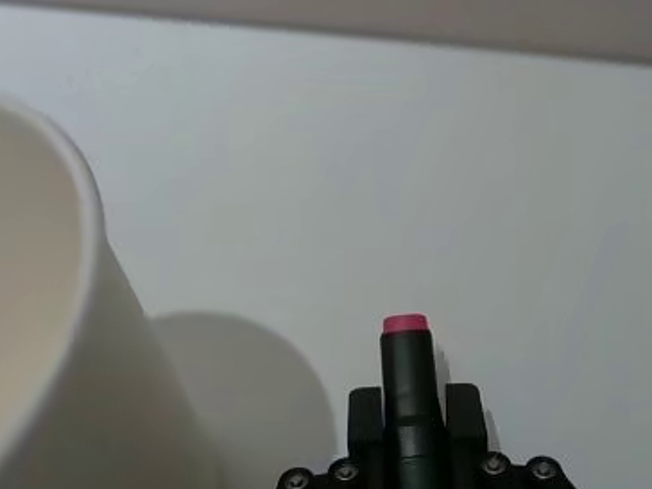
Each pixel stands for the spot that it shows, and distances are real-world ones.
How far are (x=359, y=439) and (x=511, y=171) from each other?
0.139m

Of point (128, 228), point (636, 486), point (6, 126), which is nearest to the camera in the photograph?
point (6, 126)

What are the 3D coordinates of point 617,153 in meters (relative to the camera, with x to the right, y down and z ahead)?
(0.107, -0.033, 0.249)

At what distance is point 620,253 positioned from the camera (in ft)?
0.758

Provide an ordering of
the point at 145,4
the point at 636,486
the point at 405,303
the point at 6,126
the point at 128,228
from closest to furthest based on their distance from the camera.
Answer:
the point at 6,126 < the point at 636,486 < the point at 405,303 < the point at 128,228 < the point at 145,4

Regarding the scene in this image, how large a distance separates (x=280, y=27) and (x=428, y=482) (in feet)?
0.724

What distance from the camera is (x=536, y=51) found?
0.269 metres

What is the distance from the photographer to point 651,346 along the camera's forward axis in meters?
0.212

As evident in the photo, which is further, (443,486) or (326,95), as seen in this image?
(326,95)

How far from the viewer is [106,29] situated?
0.322 metres

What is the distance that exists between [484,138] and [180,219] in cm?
11.7

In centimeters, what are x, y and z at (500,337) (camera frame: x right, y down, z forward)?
(5.6, 3.0, 22.2)

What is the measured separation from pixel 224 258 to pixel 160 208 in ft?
0.115

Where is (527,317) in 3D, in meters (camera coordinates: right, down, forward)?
(0.065, 0.024, 0.224)

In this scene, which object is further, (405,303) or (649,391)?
(405,303)

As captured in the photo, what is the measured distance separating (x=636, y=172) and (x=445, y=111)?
7.6 centimetres

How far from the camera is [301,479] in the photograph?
0.142 m

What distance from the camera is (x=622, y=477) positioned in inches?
7.54

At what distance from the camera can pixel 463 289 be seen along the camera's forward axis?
0.233m

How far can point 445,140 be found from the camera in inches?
10.43

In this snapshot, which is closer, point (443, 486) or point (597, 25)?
point (443, 486)

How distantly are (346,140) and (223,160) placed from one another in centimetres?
4.8

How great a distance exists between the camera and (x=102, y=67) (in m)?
0.311
